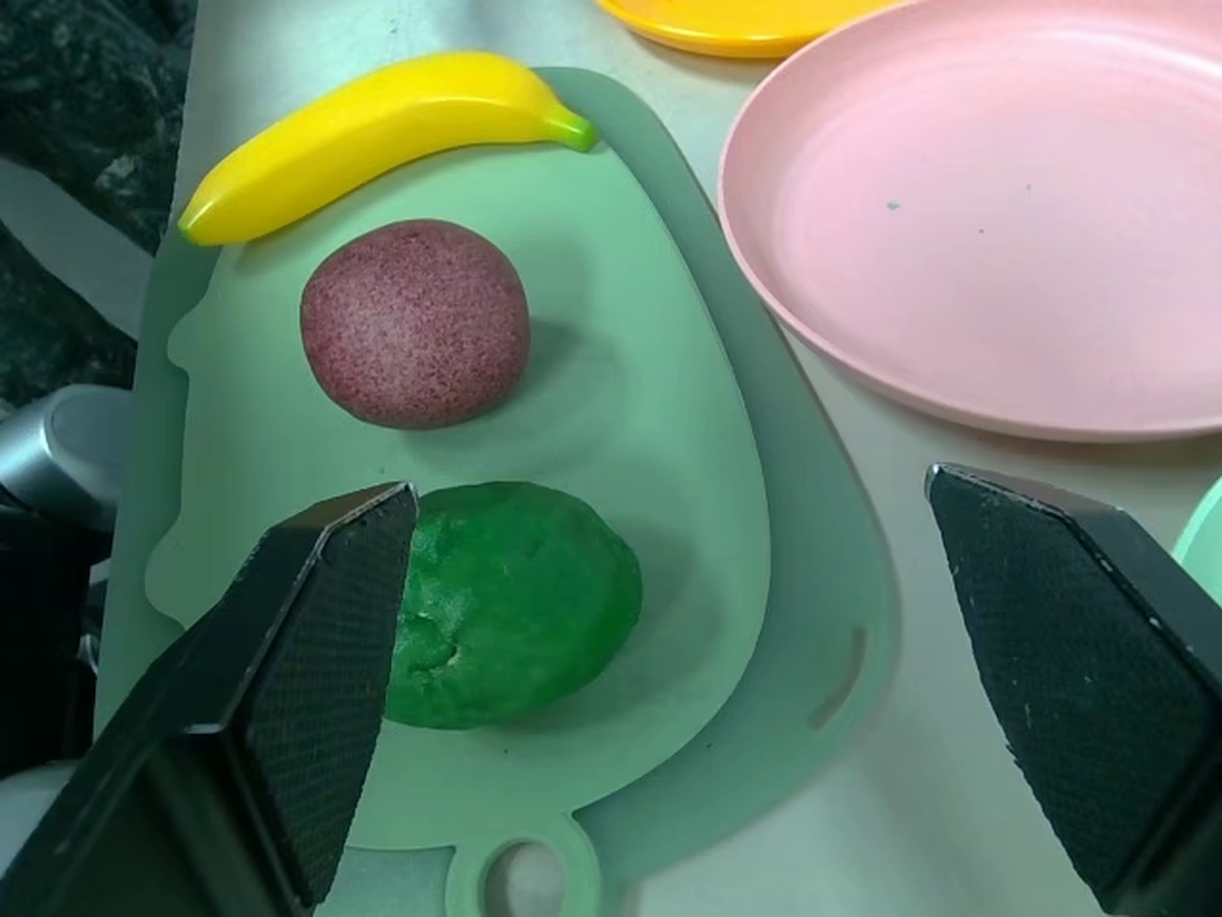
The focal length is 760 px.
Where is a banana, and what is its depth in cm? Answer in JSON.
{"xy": [434, 104], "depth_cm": 28.9}
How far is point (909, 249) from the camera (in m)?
0.237
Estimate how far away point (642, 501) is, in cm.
20.6
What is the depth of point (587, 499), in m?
0.210
